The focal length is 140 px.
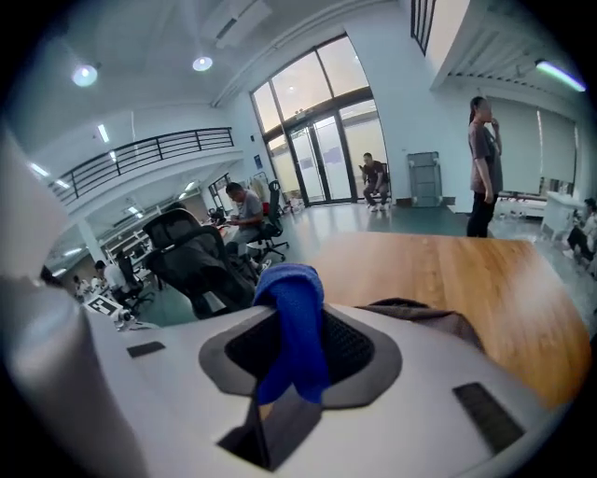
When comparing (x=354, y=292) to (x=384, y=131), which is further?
(x=384, y=131)

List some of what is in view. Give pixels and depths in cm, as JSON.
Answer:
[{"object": "backpack", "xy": [421, 313], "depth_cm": 20.9}, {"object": "cloth", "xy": [290, 318], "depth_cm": 8.5}]

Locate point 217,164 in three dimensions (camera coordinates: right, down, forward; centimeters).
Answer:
(-304.1, -265.3, 451.2)

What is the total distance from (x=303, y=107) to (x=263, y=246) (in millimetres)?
3989

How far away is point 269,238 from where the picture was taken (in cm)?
206.1

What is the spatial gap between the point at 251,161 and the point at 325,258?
17.739ft

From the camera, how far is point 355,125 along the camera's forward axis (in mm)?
2836

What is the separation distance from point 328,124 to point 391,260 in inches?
162.00

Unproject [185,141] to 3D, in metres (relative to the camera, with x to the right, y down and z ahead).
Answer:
(-3.657, -3.026, 3.265)

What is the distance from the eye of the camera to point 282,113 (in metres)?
3.595

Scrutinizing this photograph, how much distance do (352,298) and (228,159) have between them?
5.795 metres

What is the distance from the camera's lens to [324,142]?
3474mm

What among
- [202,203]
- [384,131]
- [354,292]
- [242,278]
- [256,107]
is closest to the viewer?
[354,292]

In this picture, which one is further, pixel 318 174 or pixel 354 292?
pixel 318 174

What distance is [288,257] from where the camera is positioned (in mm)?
2221

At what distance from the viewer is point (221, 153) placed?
13.929 ft

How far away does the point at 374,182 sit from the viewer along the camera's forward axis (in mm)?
2767

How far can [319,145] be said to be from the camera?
3.581 meters
